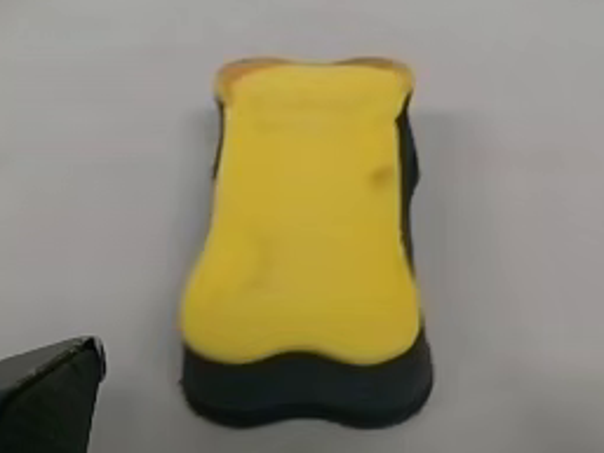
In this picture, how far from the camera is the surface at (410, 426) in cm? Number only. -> 13.0
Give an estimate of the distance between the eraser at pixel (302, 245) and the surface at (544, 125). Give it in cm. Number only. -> 6.2
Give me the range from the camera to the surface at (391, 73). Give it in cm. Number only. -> 16.2
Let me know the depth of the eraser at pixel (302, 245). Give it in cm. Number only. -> 13.7
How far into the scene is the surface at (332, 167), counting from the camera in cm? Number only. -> 14.7
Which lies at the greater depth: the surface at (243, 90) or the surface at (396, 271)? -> surface at (243, 90)
